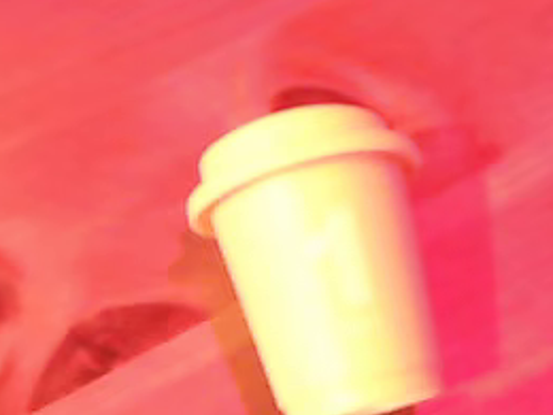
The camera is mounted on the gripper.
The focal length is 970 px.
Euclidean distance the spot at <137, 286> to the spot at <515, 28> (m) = 0.088
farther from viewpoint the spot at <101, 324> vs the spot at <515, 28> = spot at <515, 28>
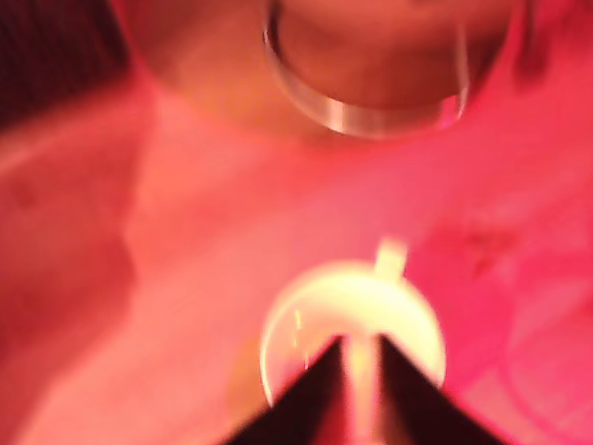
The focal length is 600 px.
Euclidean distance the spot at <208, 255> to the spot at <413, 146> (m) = 0.152
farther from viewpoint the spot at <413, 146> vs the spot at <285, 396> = spot at <413, 146>
